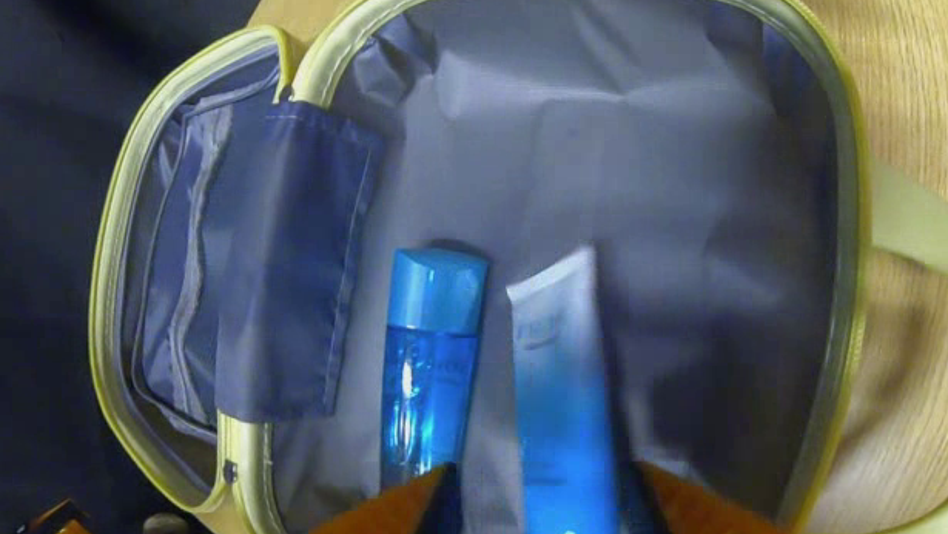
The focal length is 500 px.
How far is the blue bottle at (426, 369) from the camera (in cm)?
21.3
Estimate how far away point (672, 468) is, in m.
0.167
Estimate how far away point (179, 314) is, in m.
0.270
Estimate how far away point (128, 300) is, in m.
0.283
